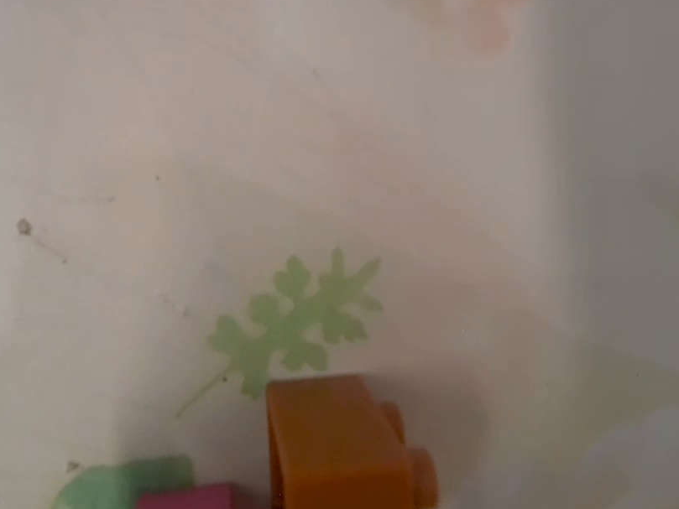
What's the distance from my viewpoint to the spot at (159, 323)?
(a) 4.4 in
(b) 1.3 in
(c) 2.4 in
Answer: (a)
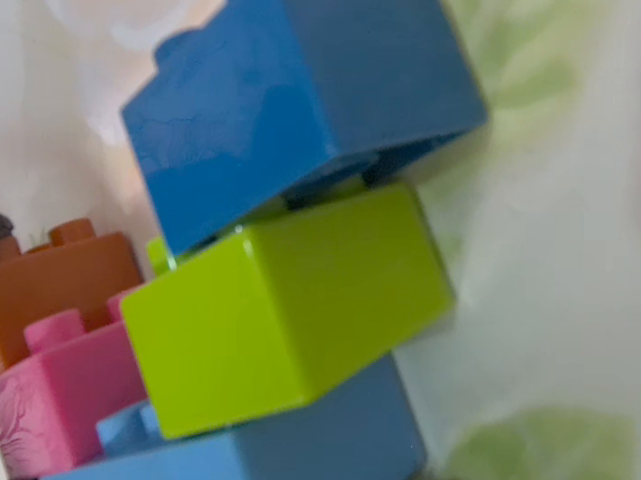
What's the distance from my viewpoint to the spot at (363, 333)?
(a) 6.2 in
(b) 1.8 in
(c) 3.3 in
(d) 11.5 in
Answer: (c)
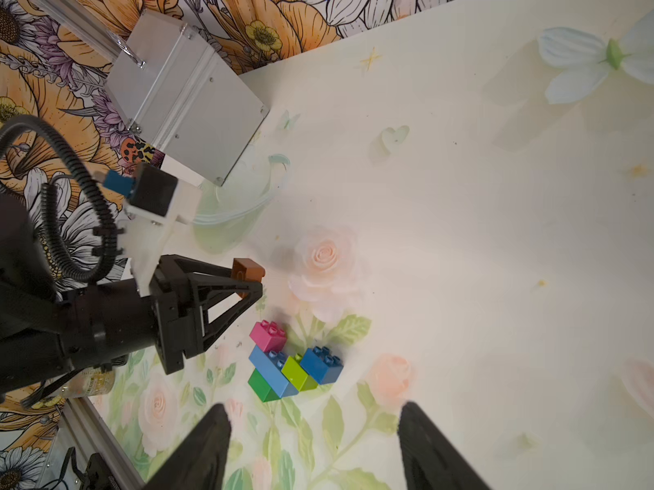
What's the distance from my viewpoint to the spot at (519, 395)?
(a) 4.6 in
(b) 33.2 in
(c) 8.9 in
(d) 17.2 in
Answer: (c)
